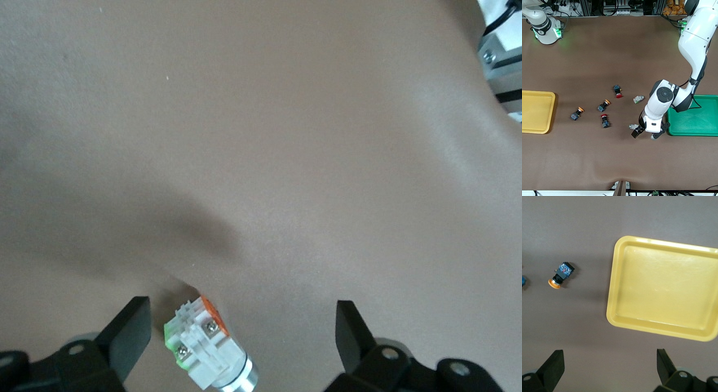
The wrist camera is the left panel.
Tell me the sideways distance I'd have to cover to line up with the green button at (206, 352). A rough figure will do. -> 2 centimeters left
